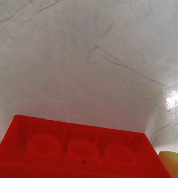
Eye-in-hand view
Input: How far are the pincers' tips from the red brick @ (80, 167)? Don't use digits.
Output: Two centimetres.
